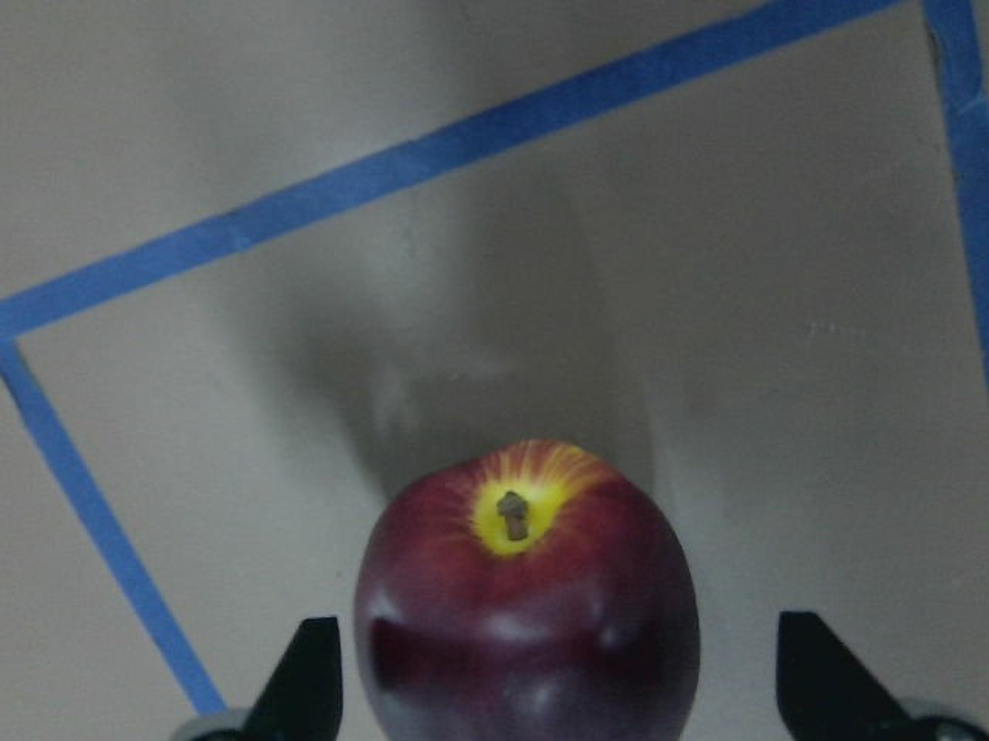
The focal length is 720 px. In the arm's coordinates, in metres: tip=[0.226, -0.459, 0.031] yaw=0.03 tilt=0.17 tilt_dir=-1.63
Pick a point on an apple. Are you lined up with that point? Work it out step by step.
Apple: pixel (527, 605)
Going straight down, the gripper lands at: (554, 630)
Gap right in the image ~ -0.007 m
Gap up in the image ~ 0.016 m
Image right, in the arm's axes = (cos(yaw), sin(yaw)) = (cos(0.03), sin(0.03)) = (1.000, 0.030)
Image up, in the arm's axes = (-sin(yaw), cos(yaw)) = (-0.030, 1.000)
Move = gap right * image right + gap up * image up = -0.007 * (1.000, 0.030) + 0.016 * (-0.030, 1.000) = (-0.007, 0.016) m
Target = tip + move = (0.226, -0.459) + (-0.007, 0.016) = (0.219, -0.443) m
Length of the move = sqrt((-0.007)**2 + 0.016**2) = 0.017 m
Lined up (within 0.02 m)? 0.017 < 0.02, so yes
